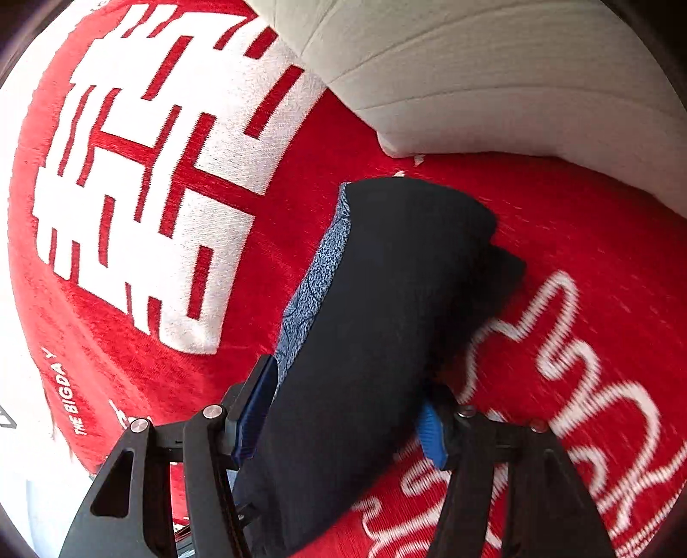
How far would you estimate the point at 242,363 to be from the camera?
30.0cm

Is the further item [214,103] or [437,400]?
[214,103]

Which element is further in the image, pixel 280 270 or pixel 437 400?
pixel 280 270

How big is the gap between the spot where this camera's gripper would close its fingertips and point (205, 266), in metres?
0.179

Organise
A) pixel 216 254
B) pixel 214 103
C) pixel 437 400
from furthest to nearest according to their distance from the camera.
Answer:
pixel 216 254 > pixel 214 103 > pixel 437 400

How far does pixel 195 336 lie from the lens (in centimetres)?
26.6

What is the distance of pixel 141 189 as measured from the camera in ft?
0.622

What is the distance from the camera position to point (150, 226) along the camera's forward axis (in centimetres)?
20.6

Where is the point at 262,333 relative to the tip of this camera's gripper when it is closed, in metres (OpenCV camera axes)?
(-0.086, 0.010, 0.158)

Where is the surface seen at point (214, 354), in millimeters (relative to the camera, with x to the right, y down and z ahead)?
(-148, 75, 286)

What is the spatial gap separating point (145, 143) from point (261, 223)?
0.151 m

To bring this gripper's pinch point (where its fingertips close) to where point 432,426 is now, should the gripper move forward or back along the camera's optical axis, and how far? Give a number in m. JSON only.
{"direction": "back", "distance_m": 0.049}

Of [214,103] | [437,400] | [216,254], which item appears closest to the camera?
[437,400]

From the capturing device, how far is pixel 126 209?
0.195 metres

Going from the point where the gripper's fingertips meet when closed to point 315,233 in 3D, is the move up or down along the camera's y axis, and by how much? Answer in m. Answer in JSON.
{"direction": "up", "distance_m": 0.092}

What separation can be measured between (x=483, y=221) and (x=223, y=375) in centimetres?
32.0

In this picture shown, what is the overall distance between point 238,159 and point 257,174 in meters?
0.023

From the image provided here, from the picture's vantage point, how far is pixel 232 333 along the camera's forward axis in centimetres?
27.9

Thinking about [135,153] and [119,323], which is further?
[119,323]

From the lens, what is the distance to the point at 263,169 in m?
0.206

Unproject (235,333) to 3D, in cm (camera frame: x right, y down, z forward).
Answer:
(-11.5, 4.7, 28.0)

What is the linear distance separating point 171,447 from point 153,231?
0.221 metres

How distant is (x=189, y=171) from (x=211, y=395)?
274 millimetres

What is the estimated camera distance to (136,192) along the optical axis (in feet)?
0.623

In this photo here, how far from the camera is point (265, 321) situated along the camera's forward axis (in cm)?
28.1

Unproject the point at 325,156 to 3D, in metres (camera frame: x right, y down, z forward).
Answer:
(-0.011, -0.122, 0.215)

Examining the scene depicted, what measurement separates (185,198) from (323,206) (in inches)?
5.11
